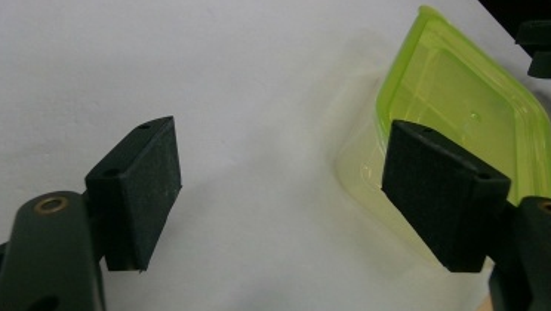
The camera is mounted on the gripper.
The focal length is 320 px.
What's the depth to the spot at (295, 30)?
223 millimetres
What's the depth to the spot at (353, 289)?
147 millimetres
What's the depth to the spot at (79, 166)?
115 millimetres
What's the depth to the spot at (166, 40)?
164 millimetres
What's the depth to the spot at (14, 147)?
108 millimetres
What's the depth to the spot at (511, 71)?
401 millimetres
